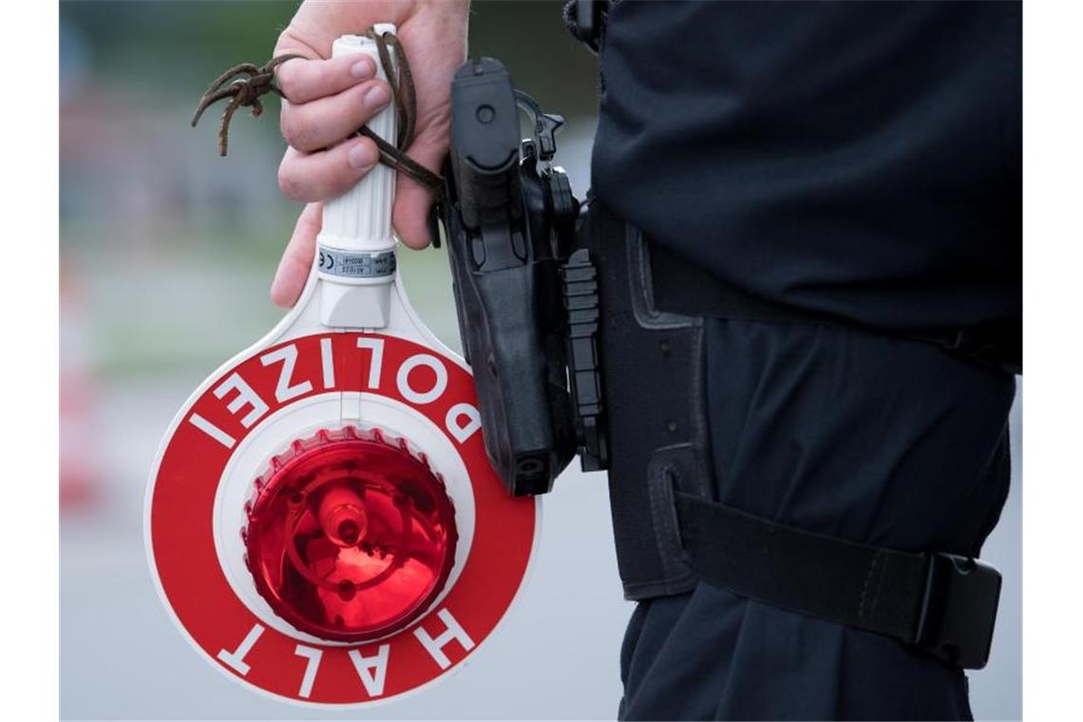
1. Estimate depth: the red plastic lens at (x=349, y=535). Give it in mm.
Its depth is about 856 millimeters.
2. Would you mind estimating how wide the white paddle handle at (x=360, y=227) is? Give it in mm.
My estimate is 29 millimeters.
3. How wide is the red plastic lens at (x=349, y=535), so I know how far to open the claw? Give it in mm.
The red plastic lens at (x=349, y=535): about 85 millimeters.
